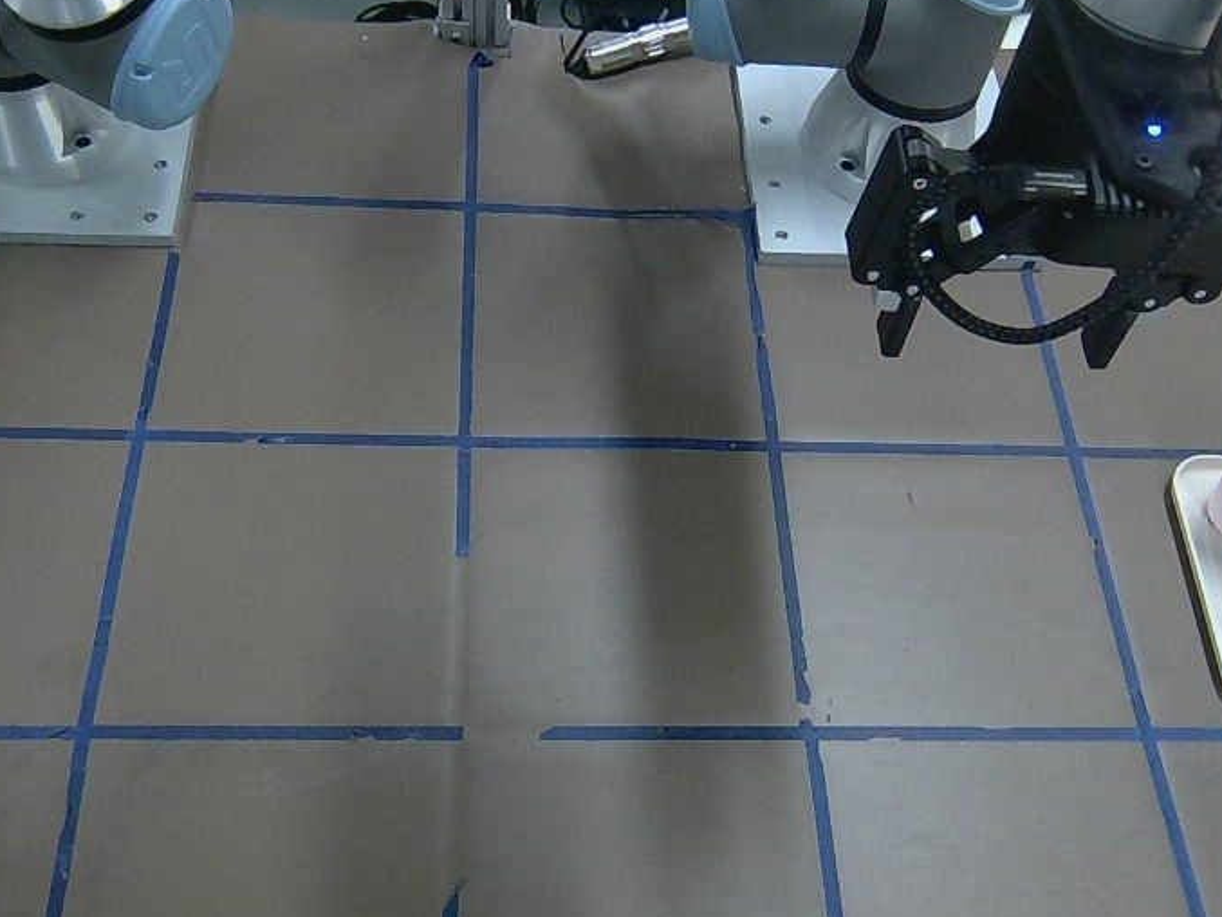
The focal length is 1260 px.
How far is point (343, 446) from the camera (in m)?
0.958
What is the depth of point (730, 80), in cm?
117.4
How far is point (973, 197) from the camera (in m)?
0.480
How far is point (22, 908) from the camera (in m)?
0.780
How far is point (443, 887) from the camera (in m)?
0.798
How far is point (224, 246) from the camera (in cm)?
104.9
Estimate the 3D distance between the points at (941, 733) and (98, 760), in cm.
57.0
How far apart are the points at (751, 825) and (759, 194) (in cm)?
56.3
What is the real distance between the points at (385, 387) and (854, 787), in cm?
46.6
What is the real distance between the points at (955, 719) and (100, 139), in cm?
83.0
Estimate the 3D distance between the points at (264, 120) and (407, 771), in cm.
64.0
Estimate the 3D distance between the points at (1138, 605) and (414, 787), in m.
0.540
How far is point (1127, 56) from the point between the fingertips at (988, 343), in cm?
17.2
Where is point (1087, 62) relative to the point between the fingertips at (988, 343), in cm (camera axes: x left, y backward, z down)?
2.2, 15.8, -6.4
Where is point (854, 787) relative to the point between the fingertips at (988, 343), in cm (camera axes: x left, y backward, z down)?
-0.8, -28.7, 25.2
